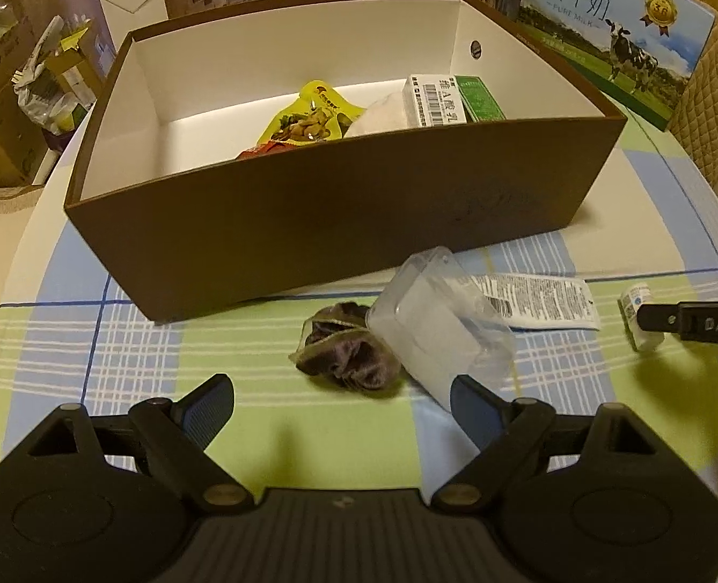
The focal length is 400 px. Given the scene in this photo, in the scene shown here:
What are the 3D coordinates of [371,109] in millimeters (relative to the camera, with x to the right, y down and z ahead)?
(11, -149, 305)

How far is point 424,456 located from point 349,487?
0.151 feet

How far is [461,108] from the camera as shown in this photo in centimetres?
27.4

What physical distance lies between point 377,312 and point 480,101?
21.9 cm

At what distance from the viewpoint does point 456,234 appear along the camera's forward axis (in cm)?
26.6

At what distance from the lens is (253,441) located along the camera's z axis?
215 millimetres

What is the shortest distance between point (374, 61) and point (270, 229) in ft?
0.92

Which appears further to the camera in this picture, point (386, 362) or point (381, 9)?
point (381, 9)

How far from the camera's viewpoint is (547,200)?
0.857 feet

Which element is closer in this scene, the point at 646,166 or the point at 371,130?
the point at 371,130

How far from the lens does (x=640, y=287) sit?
24.9cm

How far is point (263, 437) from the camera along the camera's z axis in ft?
0.71

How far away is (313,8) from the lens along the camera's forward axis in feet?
1.01

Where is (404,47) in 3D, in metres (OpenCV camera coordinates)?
(0.051, -0.261, 0.371)

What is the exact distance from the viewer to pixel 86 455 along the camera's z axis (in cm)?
6.1

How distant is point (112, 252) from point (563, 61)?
337mm

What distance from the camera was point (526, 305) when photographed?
260 millimetres

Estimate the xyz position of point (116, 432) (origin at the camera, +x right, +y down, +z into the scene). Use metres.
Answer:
(-0.060, 0.035, 0.082)

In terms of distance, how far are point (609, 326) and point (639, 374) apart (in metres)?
0.04

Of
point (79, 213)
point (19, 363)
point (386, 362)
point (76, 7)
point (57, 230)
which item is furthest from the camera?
point (76, 7)

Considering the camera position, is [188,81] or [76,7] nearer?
[188,81]

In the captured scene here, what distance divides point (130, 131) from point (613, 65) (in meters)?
0.59

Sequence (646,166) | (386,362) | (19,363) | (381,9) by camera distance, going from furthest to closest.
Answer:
(646,166)
(381,9)
(19,363)
(386,362)
